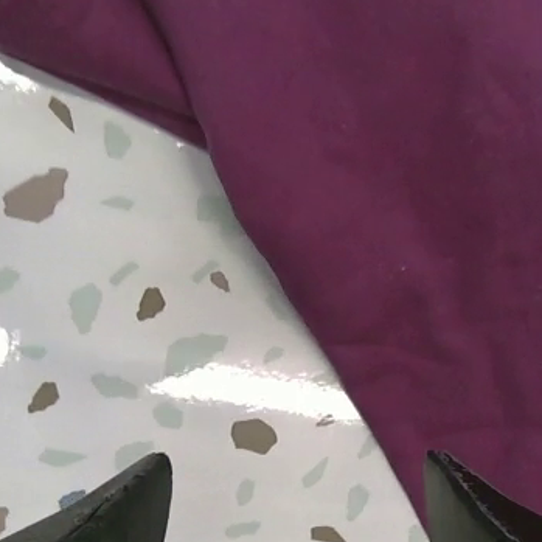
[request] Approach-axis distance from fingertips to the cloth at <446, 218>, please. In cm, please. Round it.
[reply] ~10 cm
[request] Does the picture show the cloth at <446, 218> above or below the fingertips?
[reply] above
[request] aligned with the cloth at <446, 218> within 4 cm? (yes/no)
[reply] no
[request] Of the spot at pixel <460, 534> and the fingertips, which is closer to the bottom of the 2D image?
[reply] the spot at pixel <460, 534>
